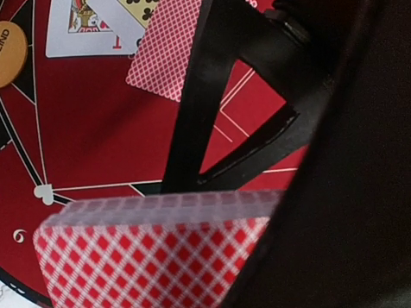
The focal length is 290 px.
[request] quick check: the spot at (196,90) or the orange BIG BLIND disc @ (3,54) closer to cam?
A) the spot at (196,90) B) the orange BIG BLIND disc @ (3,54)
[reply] A
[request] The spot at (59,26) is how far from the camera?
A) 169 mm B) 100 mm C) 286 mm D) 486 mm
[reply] A
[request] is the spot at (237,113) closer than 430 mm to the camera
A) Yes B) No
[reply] A
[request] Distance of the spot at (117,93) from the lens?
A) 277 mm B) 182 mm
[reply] B
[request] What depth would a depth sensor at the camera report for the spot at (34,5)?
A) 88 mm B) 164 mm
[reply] B
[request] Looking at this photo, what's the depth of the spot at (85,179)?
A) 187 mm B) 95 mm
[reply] A
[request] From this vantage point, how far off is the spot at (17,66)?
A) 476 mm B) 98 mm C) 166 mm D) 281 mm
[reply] C
